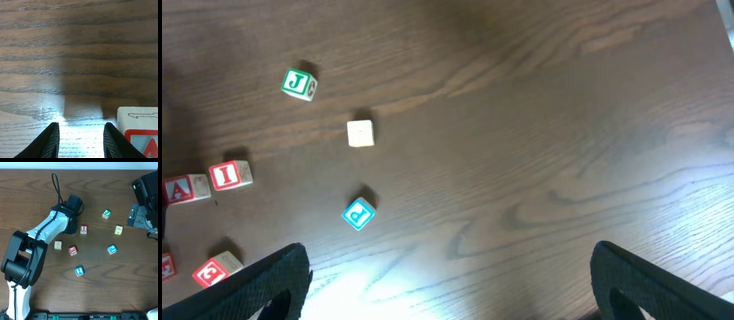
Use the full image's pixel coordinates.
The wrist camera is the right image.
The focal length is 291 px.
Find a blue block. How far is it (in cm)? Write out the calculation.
Pixel: (360, 213)
Edges: (349, 222), (368, 204)
Size in the image = sqrt((368 - 349)^2 + (222 - 204)^2) = 26 px
Real size: about 3.4 cm
Depth = focal length * real size / size in the image = 291 * 3.4 / 26 = 38.1 cm
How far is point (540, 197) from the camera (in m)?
0.436
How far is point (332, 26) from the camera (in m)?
0.401
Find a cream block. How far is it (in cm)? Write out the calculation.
Pixel: (361, 133)
Edges: (359, 119), (362, 146)
Size in the image = sqrt((362 - 359)^2 + (146 - 119)^2) = 27 px
Real size: about 3.4 cm
Depth = focal length * real size / size in the image = 291 * 3.4 / 27 = 36.6 cm
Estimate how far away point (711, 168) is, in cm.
48.3
